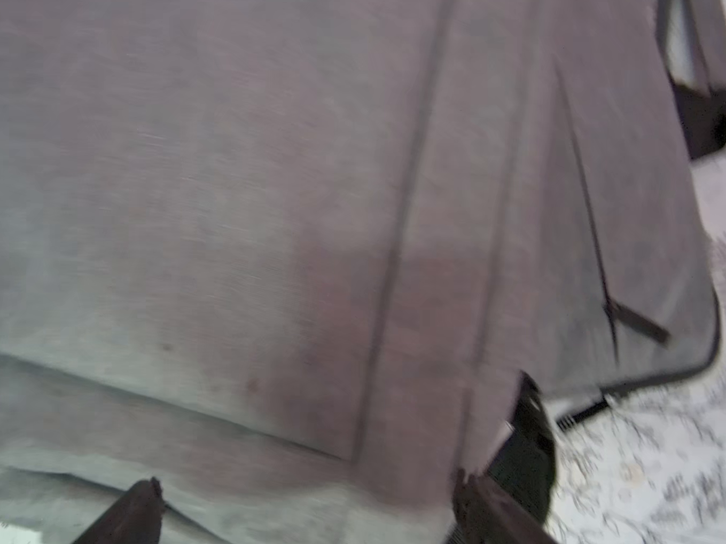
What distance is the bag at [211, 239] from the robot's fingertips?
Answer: I'd put it at 3.4 inches.
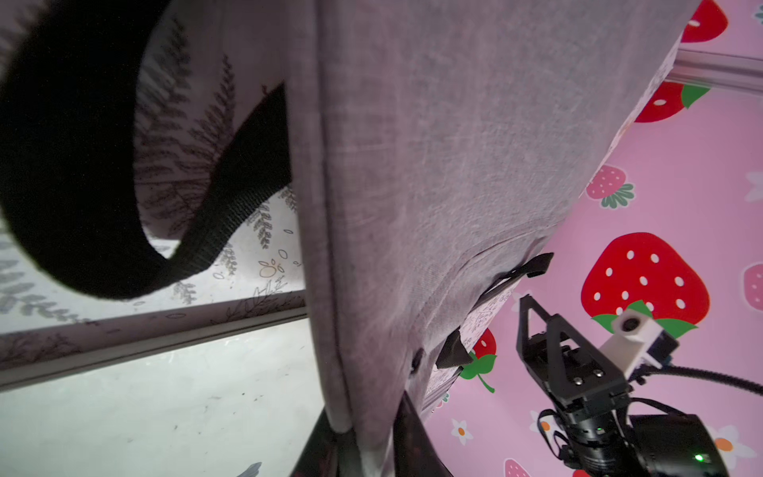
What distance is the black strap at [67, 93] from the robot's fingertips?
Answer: I'd put it at 4.4 inches.
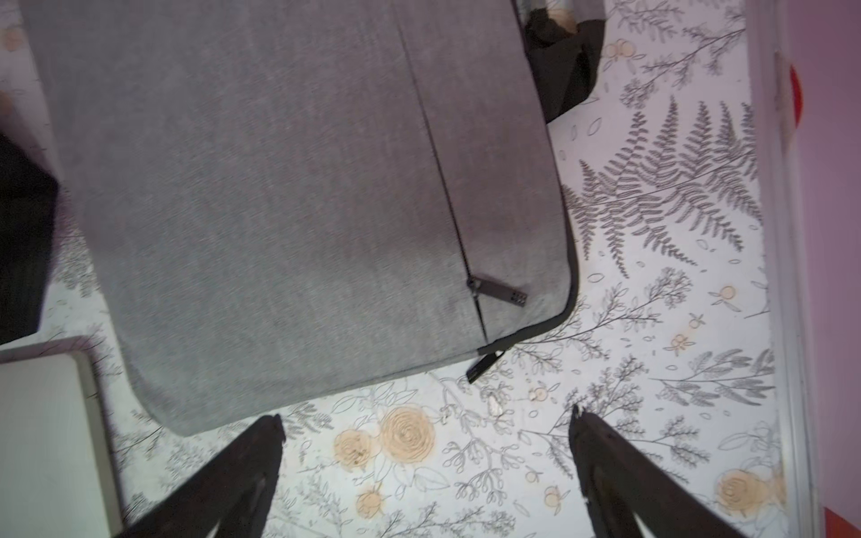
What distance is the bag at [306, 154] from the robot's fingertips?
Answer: I'd put it at 6.0 inches.
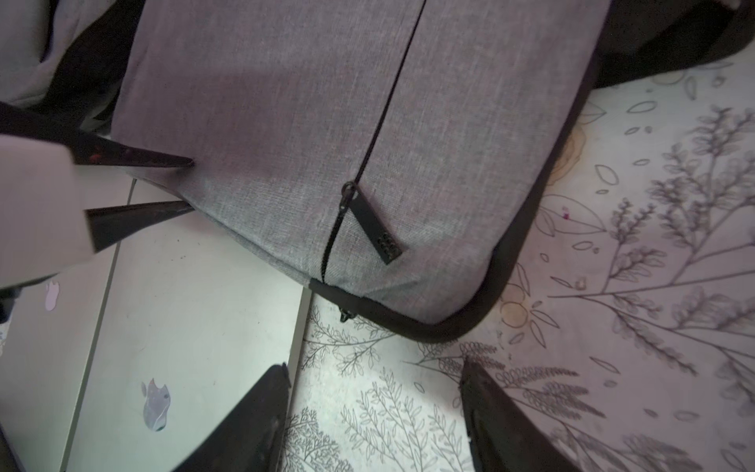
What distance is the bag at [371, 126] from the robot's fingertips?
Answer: I'd put it at 3.8 inches.
